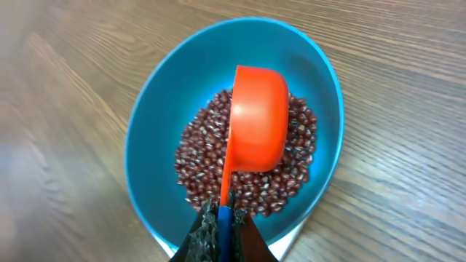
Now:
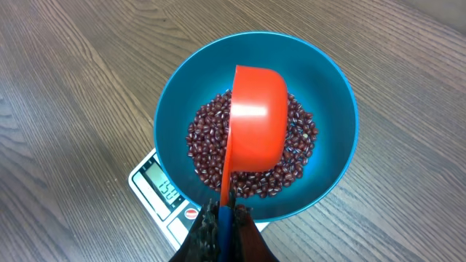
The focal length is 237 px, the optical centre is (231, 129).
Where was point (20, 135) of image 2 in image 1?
[62, 195]
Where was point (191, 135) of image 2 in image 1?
[180, 161]
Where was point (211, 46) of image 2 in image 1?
[166, 62]
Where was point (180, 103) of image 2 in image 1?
[156, 131]
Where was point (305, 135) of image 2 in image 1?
[301, 127]
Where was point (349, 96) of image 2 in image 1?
[323, 63]
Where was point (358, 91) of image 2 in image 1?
[370, 51]
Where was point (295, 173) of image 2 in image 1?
[300, 177]
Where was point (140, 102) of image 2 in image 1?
hidden
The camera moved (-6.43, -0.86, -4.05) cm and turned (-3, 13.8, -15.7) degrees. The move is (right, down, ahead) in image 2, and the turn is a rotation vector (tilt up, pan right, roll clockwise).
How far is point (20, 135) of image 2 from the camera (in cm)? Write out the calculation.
Match in image 1: (62, 195)
Lens distortion: small
Corrected for the turn = (62, 195) rotated by (3, -13.8, 15.7) degrees = (-56, 128)
Disparity in x = -56 - 20 = -76 px
Pixels from centre = -56 - 231 = -287 px
Depth = (focal length * move right - pixels from centre * move ahead) / disparity = (237 * (-6.43) - (-287) * (-4.05)) / (-76) = (-1523.91 - 1162.35) / (-76) = -2686.26 / (-76) = 35.3 cm
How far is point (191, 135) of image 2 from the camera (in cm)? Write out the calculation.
Match in image 1: (180, 161)
Lens distortion: small
Corrected for the turn = (180, 161) rotated by (3, -13.8, 15.7) degrees = (111, 126)
Disparity in x = 111 - 191 = -80 px
Pixels from centre = 111 - 231 = -120 px
Depth = (focal length * move right - pixels from centre * move ahead) / disparity = (237 * (-6.43) - (-120) * (-4.05)) / (-80) = (-1523.91 - 486) / (-80) = -2009.91 / (-80) = 25.1 cm
